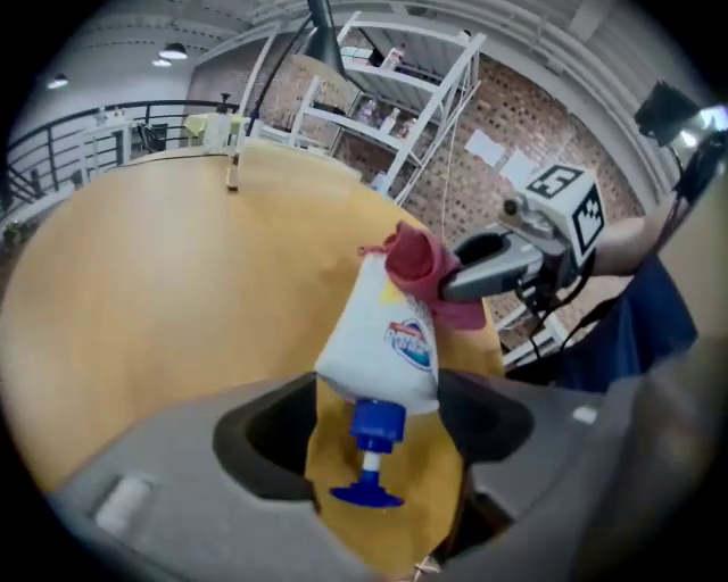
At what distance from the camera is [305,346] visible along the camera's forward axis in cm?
13.0

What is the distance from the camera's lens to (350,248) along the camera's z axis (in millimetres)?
265

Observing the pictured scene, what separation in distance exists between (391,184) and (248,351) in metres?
1.689

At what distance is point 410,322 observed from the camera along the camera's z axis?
4.99 inches

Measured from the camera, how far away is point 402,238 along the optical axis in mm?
133

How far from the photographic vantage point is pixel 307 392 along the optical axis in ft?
0.293

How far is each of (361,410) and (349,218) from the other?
0.340 m

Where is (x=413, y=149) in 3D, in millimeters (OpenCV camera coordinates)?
(357, -1200, 1210)

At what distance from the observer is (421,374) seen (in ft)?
0.358

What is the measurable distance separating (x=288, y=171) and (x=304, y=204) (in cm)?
6.9

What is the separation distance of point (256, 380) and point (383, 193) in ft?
3.795

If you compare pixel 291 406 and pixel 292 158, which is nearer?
pixel 291 406

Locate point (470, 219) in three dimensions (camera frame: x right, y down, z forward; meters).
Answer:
(0.848, -0.595, 1.301)

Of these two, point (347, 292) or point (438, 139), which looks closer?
point (347, 292)

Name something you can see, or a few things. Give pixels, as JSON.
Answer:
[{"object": "blue pump", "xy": [373, 452]}]

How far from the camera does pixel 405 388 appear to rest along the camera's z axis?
4.12 inches

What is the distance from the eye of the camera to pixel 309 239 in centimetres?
23.3
